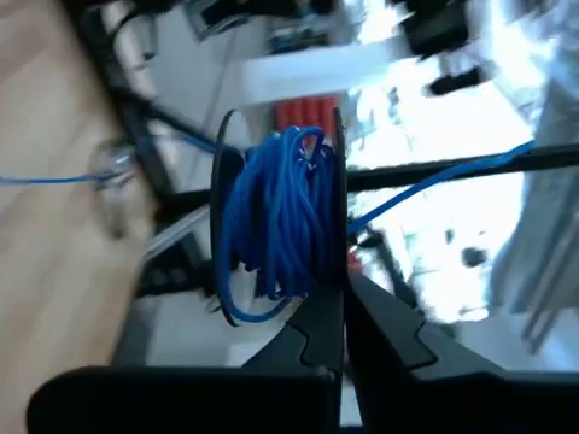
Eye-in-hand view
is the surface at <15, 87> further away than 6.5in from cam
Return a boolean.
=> True
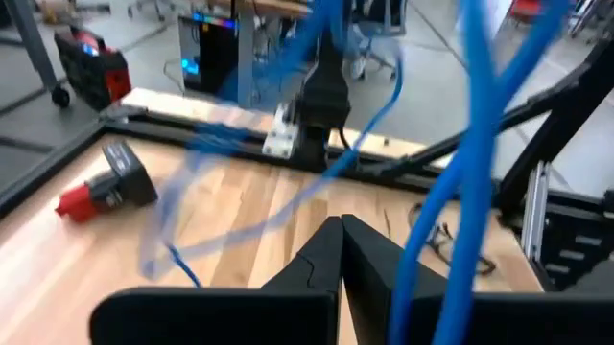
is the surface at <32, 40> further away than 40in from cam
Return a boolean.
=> True
